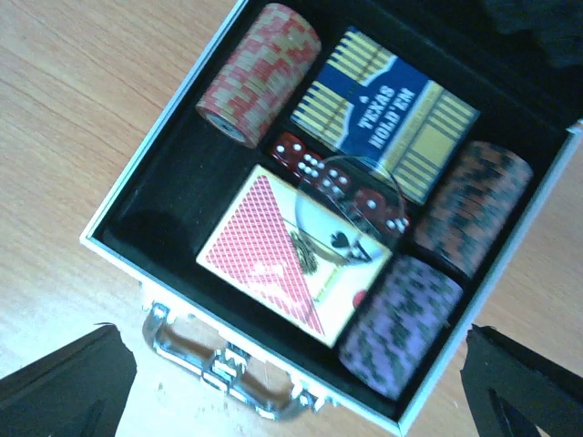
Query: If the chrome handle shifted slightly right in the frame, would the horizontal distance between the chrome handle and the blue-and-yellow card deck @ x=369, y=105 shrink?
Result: yes
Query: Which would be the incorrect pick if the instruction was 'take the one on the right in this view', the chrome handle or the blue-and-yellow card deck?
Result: the chrome handle
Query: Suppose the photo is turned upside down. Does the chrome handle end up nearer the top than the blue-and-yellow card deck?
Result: yes
